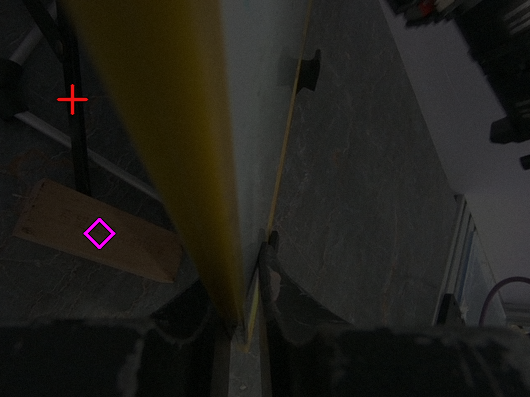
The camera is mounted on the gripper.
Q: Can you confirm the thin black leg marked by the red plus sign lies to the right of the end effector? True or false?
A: false
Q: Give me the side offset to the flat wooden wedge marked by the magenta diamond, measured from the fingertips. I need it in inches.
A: left 2.6 inches
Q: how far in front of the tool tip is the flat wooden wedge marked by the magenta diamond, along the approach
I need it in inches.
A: 0.4 inches
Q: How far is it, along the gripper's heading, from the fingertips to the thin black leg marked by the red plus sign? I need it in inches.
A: 2.5 inches
